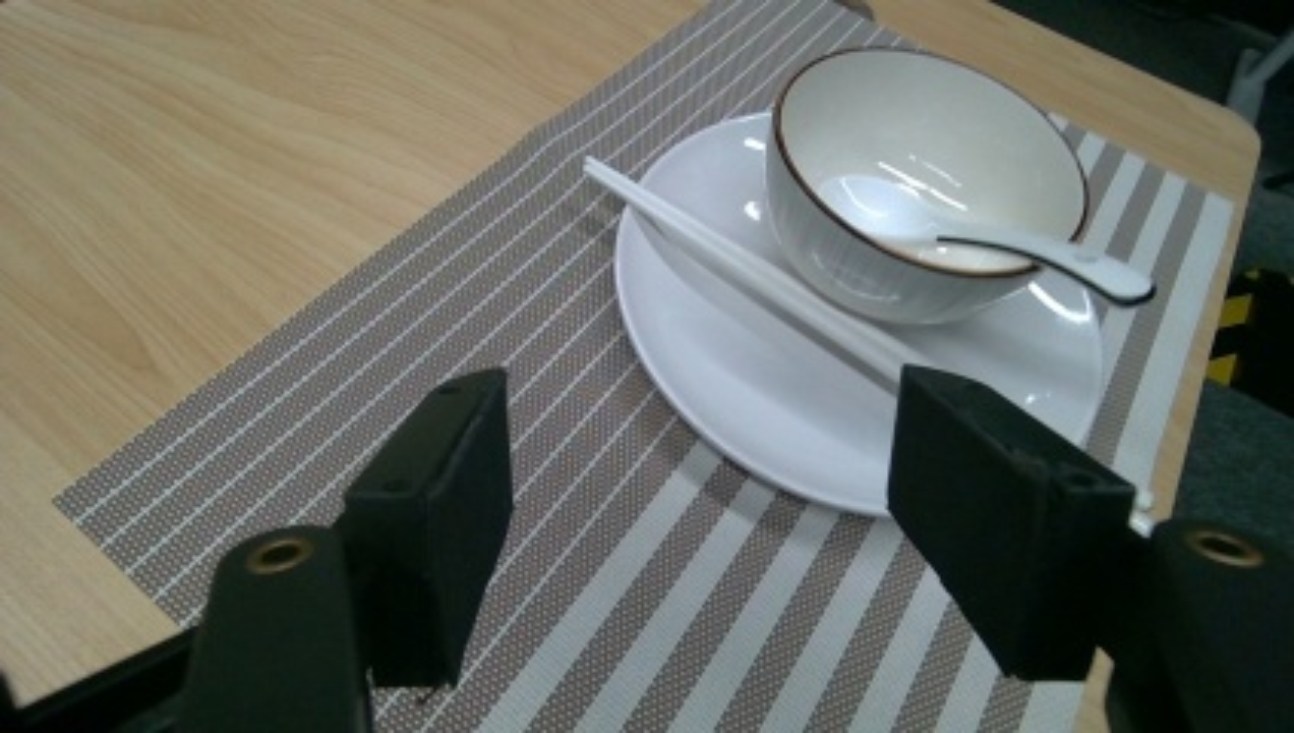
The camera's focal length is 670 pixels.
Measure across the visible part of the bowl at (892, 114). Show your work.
Real size ≈ 11.5 cm
Opposite edges: (767, 186), (1084, 186)
Size in the image = 1084 - 767 = 317 px
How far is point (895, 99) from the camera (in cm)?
27.4
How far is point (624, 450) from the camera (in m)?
0.241
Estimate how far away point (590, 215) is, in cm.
29.6
